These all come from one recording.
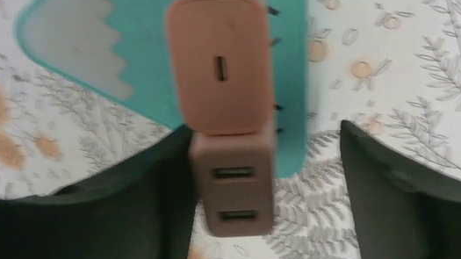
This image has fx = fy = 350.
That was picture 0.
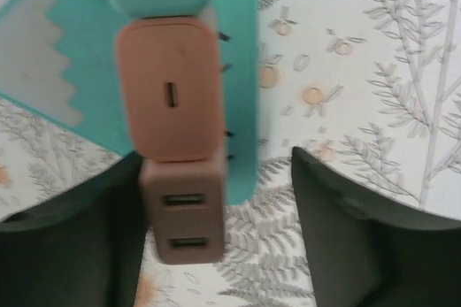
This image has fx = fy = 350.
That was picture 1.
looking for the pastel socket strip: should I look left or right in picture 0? Left.
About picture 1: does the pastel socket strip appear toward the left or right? Left.
